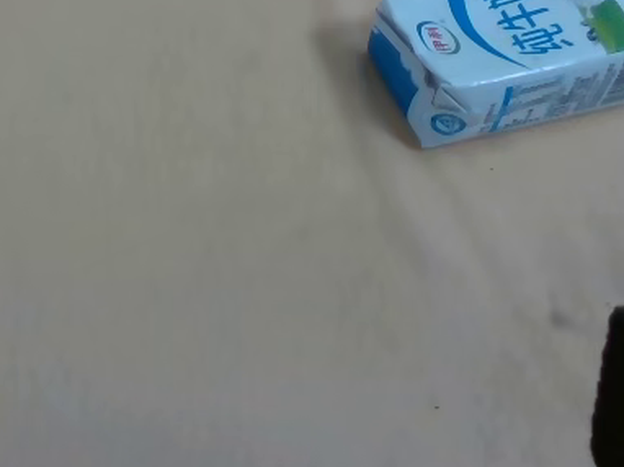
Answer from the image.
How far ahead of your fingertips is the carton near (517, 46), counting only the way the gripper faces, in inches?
12.0 inches

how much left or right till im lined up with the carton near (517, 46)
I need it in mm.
right: 143 millimetres

